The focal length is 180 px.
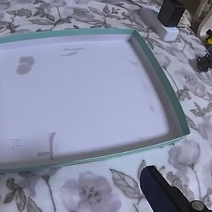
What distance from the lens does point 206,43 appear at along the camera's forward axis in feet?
1.537

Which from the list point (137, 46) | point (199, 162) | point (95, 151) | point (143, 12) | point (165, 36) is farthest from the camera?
point (143, 12)

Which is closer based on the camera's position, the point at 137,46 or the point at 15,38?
the point at 15,38

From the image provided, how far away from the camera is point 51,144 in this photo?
0.744ft

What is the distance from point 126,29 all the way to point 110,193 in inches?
11.84

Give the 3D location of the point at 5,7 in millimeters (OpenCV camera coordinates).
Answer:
(-250, -272, 384)

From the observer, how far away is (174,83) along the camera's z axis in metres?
0.342

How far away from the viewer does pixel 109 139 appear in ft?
0.820

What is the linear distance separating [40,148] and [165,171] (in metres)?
0.177

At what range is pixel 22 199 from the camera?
0.183 metres

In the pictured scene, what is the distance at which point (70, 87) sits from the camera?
0.916ft

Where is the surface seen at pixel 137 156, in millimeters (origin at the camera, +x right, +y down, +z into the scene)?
(46, 69, 247)

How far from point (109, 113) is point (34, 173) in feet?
0.446

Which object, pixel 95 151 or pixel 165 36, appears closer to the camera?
pixel 95 151

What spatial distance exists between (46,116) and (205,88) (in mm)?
330

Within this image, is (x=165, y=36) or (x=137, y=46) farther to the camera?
(x=165, y=36)

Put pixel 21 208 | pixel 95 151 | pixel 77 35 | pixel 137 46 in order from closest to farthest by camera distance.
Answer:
pixel 21 208
pixel 95 151
pixel 77 35
pixel 137 46

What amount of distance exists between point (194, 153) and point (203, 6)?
19.66 inches

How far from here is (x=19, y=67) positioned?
0.919 ft

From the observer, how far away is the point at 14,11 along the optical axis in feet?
1.178

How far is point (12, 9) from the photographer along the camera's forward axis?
38.0cm

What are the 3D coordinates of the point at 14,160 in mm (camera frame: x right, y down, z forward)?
(-113, 70, 204)

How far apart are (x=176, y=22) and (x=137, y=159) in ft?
1.119
